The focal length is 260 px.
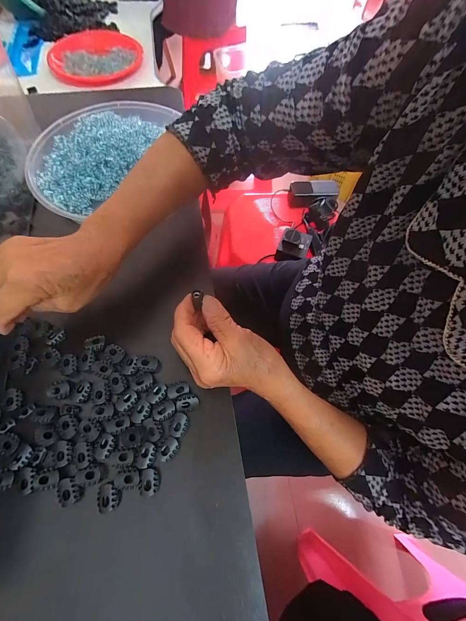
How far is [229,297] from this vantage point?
20.92 inches

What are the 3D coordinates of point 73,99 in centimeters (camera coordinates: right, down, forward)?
(-29.1, -38.5, 48.1)

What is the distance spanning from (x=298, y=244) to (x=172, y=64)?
192.5 centimetres

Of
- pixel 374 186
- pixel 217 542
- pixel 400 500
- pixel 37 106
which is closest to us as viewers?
pixel 374 186

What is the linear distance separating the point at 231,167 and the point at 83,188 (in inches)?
8.46

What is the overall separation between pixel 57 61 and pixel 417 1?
0.879m

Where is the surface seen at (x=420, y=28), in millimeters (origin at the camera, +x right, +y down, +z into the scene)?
(109, -164, 157)

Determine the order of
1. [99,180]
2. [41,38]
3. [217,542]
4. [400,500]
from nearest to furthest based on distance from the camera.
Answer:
[400,500]
[217,542]
[99,180]
[41,38]

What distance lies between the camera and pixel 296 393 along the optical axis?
0.803 ft

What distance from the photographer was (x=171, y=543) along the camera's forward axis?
0.280 meters

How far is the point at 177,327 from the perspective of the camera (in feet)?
0.751

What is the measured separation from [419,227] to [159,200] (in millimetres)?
221

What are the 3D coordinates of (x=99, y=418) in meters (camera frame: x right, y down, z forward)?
(-0.126, 0.103, 0.244)

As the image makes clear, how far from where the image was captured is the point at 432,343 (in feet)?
0.661

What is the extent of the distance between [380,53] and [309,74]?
2.16 inches

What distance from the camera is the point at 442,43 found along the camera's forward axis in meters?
0.151

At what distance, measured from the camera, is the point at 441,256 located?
6.89 inches

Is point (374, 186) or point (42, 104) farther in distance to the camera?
point (42, 104)

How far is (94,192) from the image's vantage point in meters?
0.364

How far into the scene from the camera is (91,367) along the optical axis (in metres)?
0.264

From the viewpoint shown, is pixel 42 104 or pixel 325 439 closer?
pixel 325 439

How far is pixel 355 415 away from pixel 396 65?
0.321 meters

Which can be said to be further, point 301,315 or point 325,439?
point 301,315
